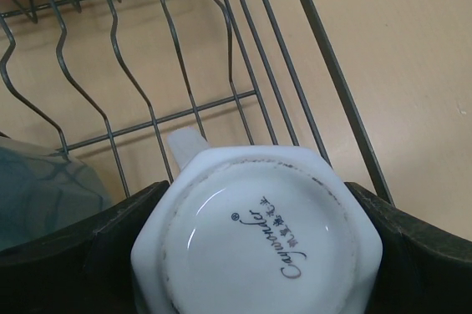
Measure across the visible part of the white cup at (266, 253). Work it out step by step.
True size ≈ 6.3 cm
Opposite edges: (140, 231), (377, 274)
Size in pixels = √((377 - 140)² + (274 - 231)²) = 241 px
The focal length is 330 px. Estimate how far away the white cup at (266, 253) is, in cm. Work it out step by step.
Distance = focal length · true size / size in pixels = 330 · 6.3 / 241 = 8.6 cm
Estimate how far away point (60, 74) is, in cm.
24.9
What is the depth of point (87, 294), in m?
0.08
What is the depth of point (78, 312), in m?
0.08
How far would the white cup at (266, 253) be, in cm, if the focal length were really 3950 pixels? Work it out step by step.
Distance = focal length · true size / size in pixels = 3950 · 6.3 / 241 = 103.3 cm
